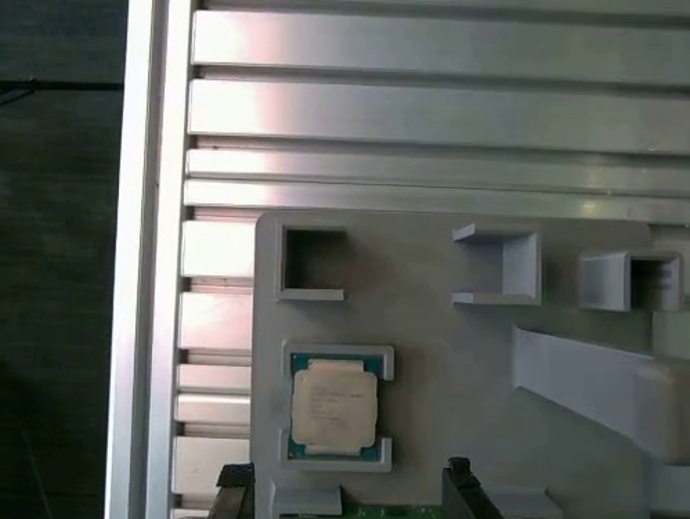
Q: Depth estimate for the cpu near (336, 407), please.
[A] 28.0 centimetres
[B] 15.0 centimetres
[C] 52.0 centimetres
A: A
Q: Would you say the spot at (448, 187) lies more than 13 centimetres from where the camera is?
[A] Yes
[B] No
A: A
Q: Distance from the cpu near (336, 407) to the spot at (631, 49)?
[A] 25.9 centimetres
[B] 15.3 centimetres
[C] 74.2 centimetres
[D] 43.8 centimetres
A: A
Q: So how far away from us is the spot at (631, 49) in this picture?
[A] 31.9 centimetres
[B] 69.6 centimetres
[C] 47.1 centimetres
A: A
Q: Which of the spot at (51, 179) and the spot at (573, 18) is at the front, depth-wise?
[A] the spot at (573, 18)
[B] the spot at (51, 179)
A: A
